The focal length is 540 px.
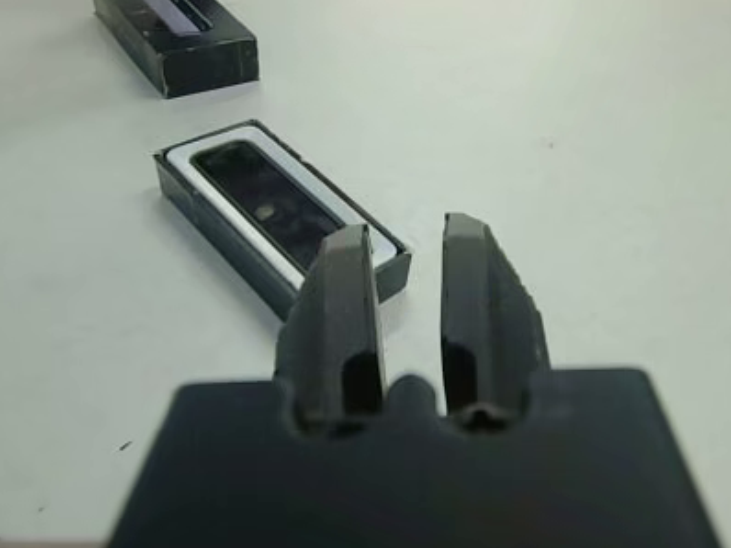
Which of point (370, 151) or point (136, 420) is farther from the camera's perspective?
point (370, 151)

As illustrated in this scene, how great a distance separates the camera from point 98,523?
0.16 m

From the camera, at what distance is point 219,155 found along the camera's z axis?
234mm

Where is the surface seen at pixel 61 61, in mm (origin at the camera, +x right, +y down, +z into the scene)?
(-167, -117, 315)

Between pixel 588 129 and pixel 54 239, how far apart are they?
280 mm

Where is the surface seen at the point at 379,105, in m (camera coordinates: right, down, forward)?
(0.008, -0.097, 0.313)

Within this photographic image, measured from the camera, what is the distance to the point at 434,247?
239mm

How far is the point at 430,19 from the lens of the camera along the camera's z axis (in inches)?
15.69

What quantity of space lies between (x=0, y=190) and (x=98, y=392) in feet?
0.38

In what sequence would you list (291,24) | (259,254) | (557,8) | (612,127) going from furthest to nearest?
(557,8) > (291,24) > (612,127) > (259,254)

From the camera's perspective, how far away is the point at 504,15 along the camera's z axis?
41.7cm

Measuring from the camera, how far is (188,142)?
237 millimetres

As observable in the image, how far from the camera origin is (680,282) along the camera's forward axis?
23.4cm

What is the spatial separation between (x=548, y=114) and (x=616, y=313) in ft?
0.51

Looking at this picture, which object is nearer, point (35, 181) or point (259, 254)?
point (259, 254)

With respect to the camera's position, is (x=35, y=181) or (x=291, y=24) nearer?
(x=35, y=181)

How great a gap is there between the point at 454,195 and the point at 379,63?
0.429 ft

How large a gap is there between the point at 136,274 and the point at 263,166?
6.5 centimetres

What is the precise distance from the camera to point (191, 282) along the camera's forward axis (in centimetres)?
21.6

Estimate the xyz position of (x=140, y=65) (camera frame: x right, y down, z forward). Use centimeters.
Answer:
(-12.4, -11.6, 31.3)

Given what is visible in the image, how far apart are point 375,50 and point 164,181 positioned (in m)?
0.19

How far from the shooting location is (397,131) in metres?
0.30

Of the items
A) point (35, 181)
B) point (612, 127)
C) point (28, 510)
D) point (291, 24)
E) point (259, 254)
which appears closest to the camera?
point (28, 510)
